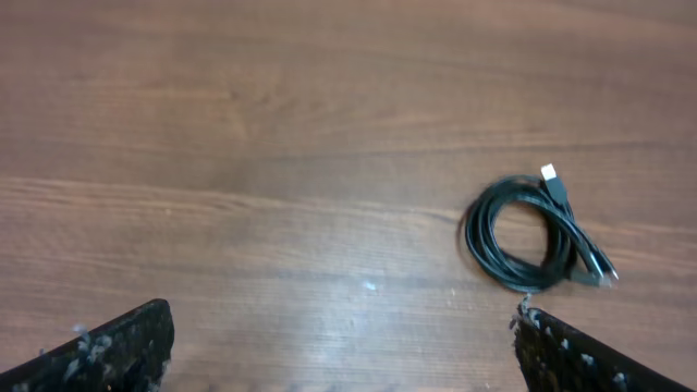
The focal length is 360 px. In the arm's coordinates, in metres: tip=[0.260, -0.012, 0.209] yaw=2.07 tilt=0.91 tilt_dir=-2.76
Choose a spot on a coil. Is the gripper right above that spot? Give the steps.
Coil: pixel (571, 240)
Spot straight below the gripper: (306, 351)
Error right in the picture ≈ 0.254 m
Error up in the picture ≈ 0.104 m
Picture right, in the arm's axes = (cos(yaw), sin(yaw)) = (cos(2.07), sin(2.07)) = (-0.479, 0.878)
Picture up, in the arm's axes = (-sin(yaw), cos(yaw)) = (-0.878, -0.479)
Move = error right × picture right + error up × picture up = 0.254 × (-0.479, 0.878) + 0.104 × (-0.878, -0.479) = (-0.213, 0.173) m
Goal = tip + move = (0.260, -0.012) + (-0.213, 0.173) = (0.047, 0.161) m
Length of the move = √((-0.213)² + 0.173²) = 0.274 m
Lined up (within 0.02 m)? 0.274 ≥ 0.02, so no
